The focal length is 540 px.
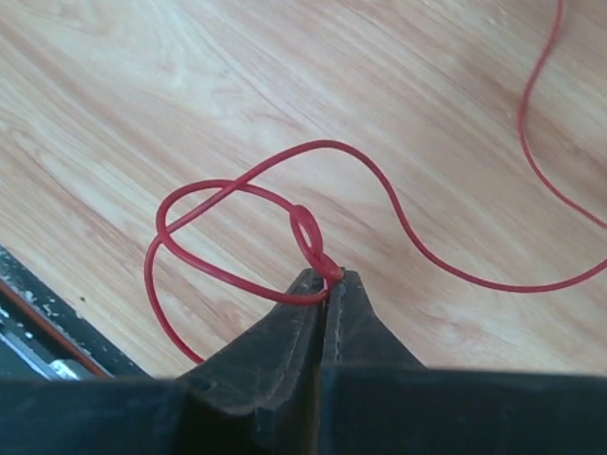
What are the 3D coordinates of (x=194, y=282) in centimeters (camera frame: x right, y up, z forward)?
(-6.3, -3.2, 32.4)

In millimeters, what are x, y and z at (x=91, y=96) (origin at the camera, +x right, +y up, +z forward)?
(-123, 77, 326)

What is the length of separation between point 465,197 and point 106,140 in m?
0.210

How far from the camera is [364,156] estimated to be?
0.270 m

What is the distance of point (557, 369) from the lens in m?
0.255

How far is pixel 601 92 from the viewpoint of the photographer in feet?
0.737

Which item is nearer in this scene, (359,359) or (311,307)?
(359,359)

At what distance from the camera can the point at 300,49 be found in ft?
0.894

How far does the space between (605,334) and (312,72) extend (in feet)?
0.620

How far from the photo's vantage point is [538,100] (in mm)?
235

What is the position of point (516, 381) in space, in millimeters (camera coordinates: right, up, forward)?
(13, -10, 33)

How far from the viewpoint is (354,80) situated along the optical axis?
0.869 feet

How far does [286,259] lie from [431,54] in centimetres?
13.0

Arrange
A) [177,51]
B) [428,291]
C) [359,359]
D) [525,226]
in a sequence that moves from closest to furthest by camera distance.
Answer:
[359,359] → [525,226] → [428,291] → [177,51]

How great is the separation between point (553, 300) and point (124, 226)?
9.61 inches

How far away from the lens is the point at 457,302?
267 mm

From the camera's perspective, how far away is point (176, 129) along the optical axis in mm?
308

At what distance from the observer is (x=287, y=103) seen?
28.0 cm

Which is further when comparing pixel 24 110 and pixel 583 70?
pixel 24 110

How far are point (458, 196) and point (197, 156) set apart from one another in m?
0.144

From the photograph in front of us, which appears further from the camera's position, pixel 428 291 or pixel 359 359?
pixel 428 291

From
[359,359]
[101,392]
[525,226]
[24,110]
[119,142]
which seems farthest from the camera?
[24,110]

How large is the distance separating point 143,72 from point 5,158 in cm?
12.1
